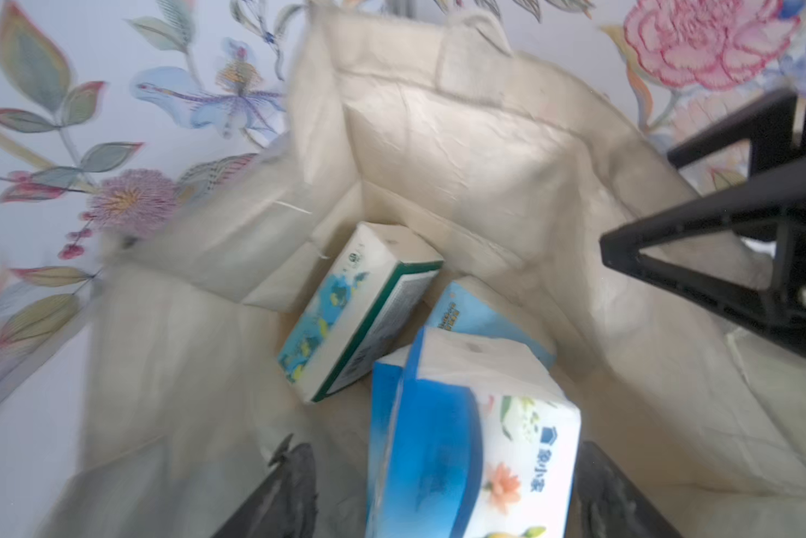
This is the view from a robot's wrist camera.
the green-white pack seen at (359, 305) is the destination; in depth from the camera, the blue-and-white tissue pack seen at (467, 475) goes farther
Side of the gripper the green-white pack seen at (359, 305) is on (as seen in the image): left
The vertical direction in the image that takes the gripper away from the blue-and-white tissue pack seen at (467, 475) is up.
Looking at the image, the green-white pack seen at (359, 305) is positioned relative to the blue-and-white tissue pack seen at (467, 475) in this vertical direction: up.
